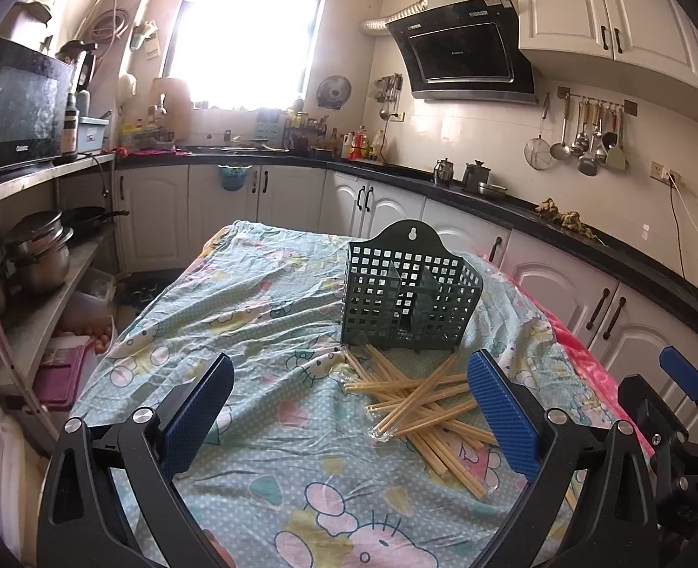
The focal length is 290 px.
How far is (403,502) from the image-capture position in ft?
0.602

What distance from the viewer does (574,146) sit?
88.5 centimetres

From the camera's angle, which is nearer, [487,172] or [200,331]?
[200,331]

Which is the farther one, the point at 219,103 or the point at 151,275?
the point at 219,103

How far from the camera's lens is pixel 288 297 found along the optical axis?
462 mm

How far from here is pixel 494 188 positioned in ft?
3.602

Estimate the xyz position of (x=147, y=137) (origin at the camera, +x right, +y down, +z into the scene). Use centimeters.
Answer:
(-125.3, -90.5, 128.1)

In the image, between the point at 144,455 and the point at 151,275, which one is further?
the point at 151,275

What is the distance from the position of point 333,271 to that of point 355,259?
0.183 meters

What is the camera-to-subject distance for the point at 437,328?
378mm

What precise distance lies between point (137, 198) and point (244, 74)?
1219mm

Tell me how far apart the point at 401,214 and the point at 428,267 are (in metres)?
0.854

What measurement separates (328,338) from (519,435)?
0.328 metres

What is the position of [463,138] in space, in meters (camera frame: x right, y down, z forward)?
(0.673, -0.845, 1.429)

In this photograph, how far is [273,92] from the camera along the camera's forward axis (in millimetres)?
1758

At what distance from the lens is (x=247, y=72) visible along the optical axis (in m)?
1.589

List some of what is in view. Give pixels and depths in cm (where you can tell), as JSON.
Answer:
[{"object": "cartoon-print tablecloth", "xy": [253, 318], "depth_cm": 39.3}, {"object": "microwave", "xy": [18, 108]}]

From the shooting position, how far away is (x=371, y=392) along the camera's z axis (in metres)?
0.298
